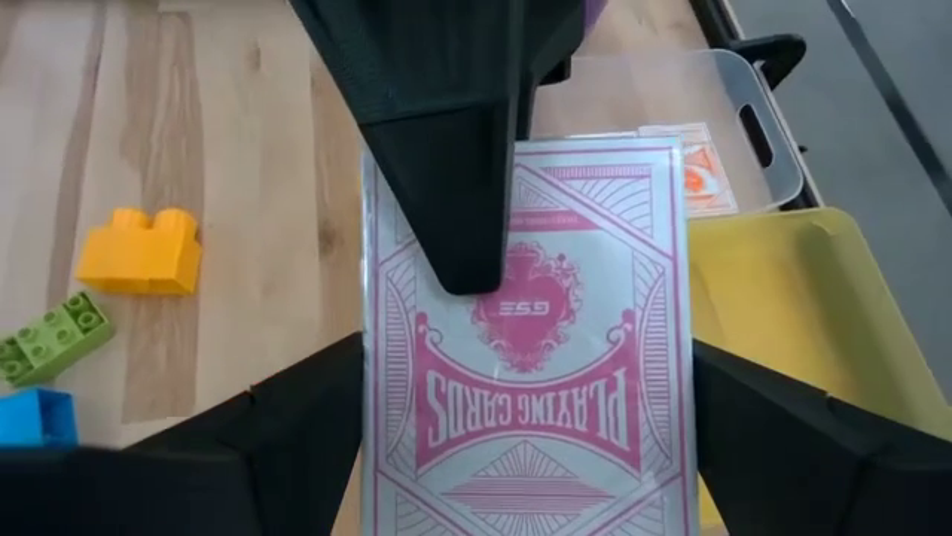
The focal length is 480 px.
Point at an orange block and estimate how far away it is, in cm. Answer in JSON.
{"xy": [140, 258], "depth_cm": 33.0}
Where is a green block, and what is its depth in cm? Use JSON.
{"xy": [70, 332], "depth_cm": 31.8}
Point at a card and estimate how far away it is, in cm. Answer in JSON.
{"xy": [530, 407], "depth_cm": 9.3}
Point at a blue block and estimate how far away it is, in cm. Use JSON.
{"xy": [37, 417], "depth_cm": 28.9}
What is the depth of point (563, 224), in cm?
9.5
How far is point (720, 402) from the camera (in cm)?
8.5
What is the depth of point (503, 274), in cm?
9.4
